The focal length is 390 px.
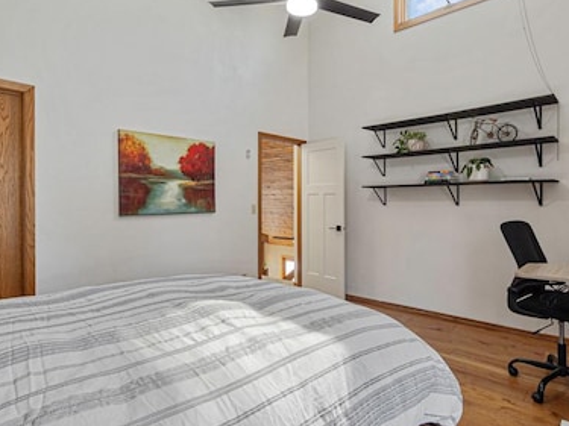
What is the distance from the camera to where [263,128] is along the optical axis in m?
4.61

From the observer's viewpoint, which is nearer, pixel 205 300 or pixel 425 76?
pixel 205 300

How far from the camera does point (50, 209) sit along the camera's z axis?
10.3 ft

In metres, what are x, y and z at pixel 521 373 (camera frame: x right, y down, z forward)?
(1.64, 1.11, 2.56)

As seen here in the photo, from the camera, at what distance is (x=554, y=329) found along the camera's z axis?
10.3 feet

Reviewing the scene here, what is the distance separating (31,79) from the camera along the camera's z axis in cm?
306

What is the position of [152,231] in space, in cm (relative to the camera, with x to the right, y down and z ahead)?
(-122, 17, 371)

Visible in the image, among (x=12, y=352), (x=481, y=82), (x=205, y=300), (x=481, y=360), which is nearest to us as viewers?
(x=12, y=352)

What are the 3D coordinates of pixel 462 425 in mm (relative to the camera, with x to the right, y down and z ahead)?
(952, 1133, 2003)

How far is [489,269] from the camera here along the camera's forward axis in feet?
11.4

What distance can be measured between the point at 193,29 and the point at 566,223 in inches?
151

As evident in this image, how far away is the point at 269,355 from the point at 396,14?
13.8 ft

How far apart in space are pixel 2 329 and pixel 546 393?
2.83 meters

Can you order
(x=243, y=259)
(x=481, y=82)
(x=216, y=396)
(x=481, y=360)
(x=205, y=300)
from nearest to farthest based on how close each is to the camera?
1. (x=216, y=396)
2. (x=205, y=300)
3. (x=481, y=360)
4. (x=481, y=82)
5. (x=243, y=259)

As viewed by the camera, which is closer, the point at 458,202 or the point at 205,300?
the point at 205,300

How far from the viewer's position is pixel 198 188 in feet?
13.1

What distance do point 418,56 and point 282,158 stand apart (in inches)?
123

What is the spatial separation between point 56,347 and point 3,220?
2311 mm

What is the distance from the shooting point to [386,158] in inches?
166

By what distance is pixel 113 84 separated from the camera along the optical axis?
11.3 ft

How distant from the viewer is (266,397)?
0.94m

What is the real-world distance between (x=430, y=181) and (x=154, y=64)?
2.82m

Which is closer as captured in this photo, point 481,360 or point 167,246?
point 481,360
